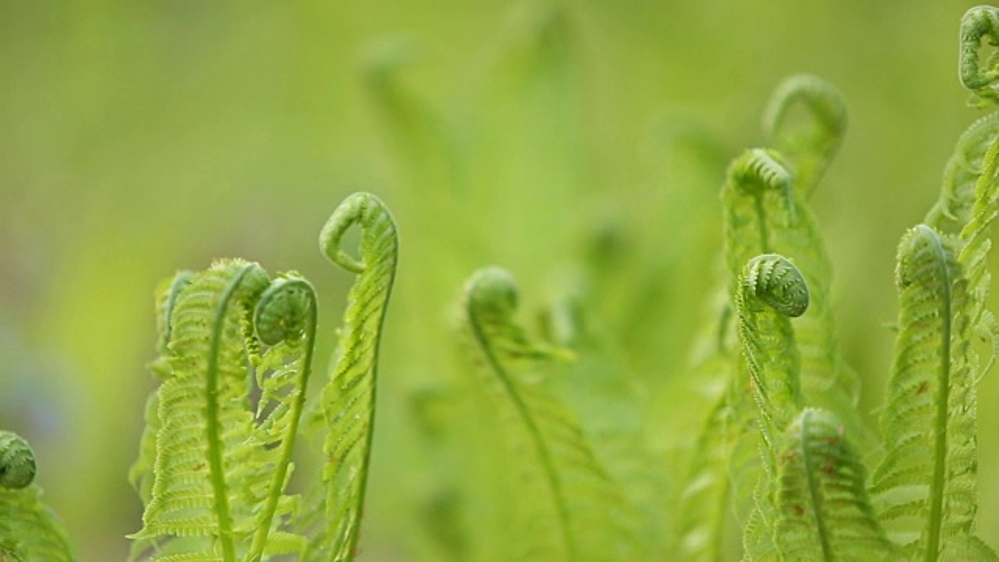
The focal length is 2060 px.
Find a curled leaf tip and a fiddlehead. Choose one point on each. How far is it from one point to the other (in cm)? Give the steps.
Curled leaf tip: at (344, 222), depth ≈ 75.1 cm
Fiddlehead: at (771, 336), depth ≈ 75.3 cm
Difference across the image ≈ 16.2 cm
Depth difference = 75.3 - 75.1 = 0.2 cm
Distance = sqrt(difference across the image^2 + depth difference^2) = sqrt(16.2^2 + 0.2^2) = 16.2 cm
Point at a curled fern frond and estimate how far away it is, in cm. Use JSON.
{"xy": [161, 373], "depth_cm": 79.0}
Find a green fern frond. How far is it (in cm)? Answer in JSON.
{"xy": [801, 242], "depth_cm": 83.0}
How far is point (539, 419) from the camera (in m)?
0.889
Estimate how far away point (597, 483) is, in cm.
92.1
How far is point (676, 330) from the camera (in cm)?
123.2
